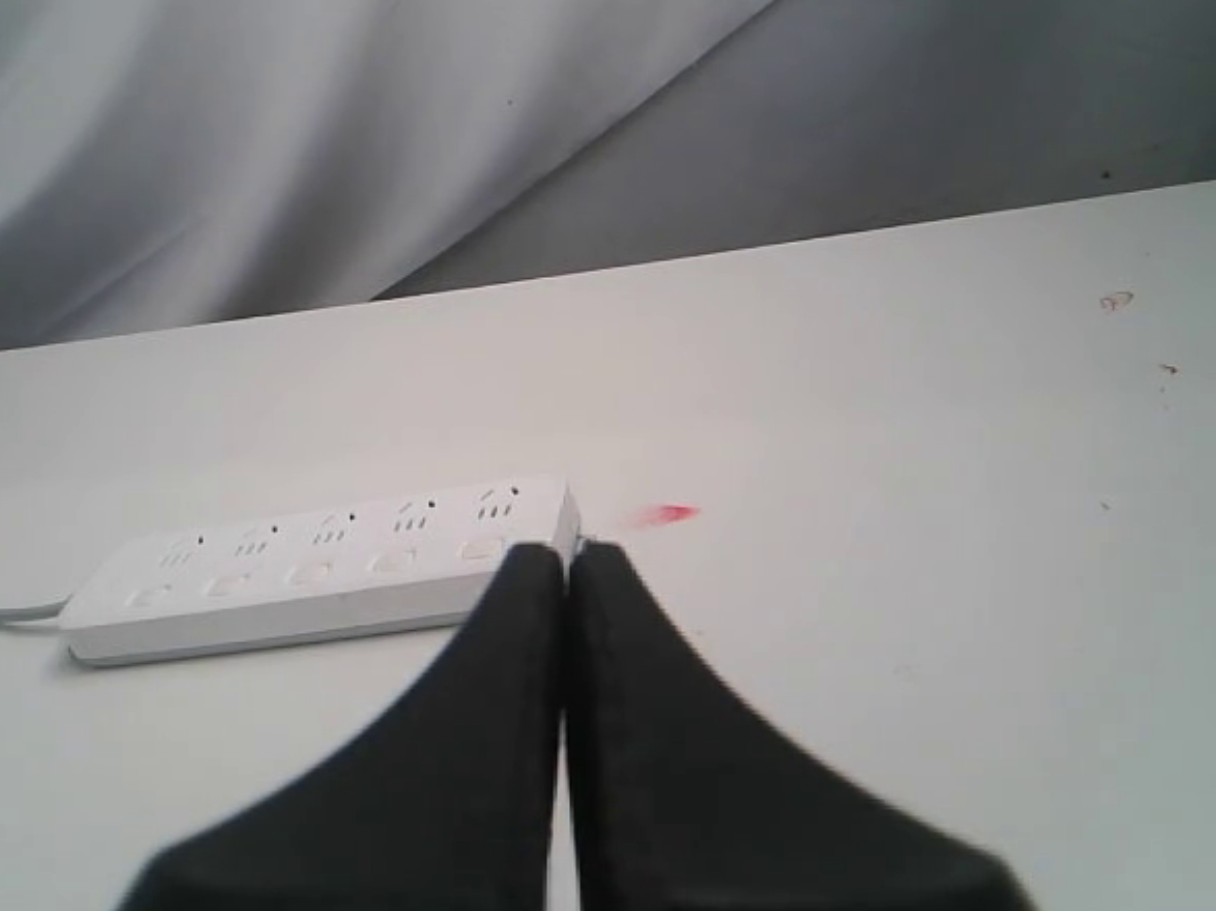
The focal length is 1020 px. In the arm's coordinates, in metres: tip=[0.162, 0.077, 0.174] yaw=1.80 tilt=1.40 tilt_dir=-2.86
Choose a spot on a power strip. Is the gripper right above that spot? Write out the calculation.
Power strip: at (307, 576)
Spot straight below the gripper: below the picture
Offset right in the picture ≈ -0.164 m
Offset up in the picture ≈ 0.258 m
Picture right, in the arm's axes = (cos(yaw), sin(yaw)) = (cos(1.80), sin(1.80)) = (-0.227, 0.974)
Picture up, in the arm's axes = (-sin(yaw), cos(yaw)) = (-0.974, -0.227)
Move = offset right * picture right + offset up * picture up = -0.164 * (-0.227, 0.974) + 0.258 * (-0.974, -0.227) = (-0.214, -0.218) m
New position = tip + move = (0.162, 0.077) + (-0.214, -0.218) = (-0.052, -0.141) m
Distance to move = sqrt((-0.214)^2 + (-0.218)^2) = 0.305 m
Lined up (within 0.02 m)? 0.305 >= 0.02, so no
